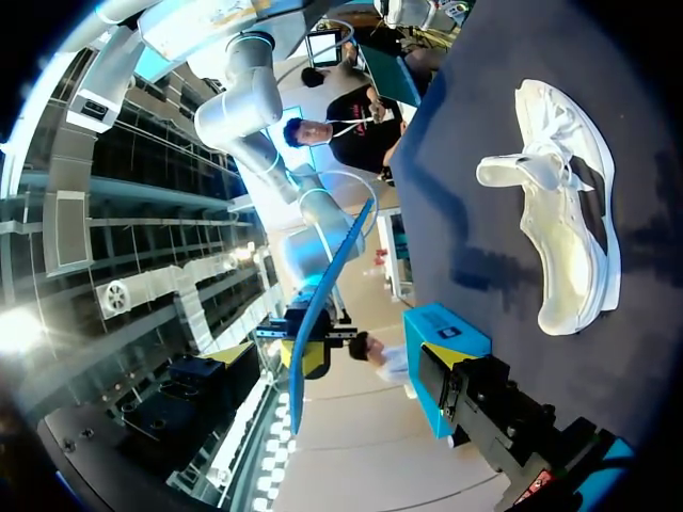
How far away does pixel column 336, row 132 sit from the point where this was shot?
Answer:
125.4 cm.
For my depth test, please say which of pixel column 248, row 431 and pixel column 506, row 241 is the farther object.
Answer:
Pixel column 248, row 431.
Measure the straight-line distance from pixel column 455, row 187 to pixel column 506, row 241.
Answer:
21.4 cm.
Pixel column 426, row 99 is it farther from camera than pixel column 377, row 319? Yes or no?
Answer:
No.
